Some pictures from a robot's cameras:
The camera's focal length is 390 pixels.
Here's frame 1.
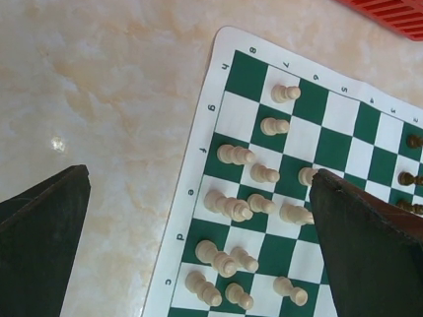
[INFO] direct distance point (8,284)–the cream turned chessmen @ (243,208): 206 mm
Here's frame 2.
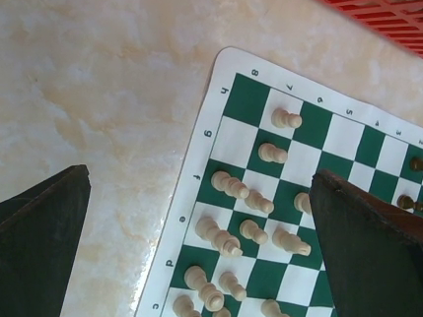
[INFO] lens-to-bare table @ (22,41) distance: 247 mm
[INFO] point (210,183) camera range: 323 mm
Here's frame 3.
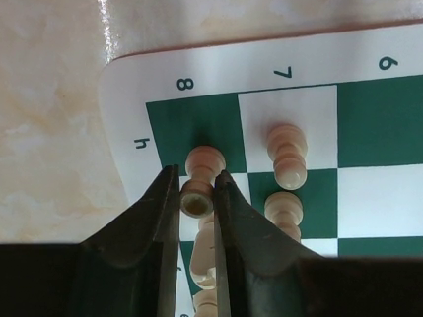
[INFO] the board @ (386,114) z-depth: 147 mm
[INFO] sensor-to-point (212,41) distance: 141 mm
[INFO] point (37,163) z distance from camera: 179 mm
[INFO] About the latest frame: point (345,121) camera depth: 151 mm
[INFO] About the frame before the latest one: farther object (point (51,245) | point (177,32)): point (177,32)
